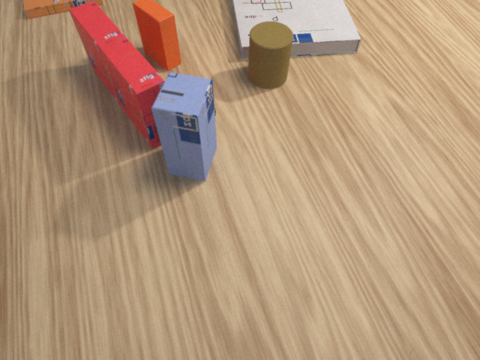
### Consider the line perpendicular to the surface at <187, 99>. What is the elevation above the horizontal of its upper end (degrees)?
90

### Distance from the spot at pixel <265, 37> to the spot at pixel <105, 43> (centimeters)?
16.6

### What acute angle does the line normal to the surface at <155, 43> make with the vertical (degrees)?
90

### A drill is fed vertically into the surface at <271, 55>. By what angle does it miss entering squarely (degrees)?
90

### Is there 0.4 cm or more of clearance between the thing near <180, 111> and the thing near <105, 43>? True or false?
True

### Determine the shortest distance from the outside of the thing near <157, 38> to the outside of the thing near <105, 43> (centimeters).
3.9

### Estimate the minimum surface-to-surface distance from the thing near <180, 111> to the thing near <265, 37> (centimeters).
10.3

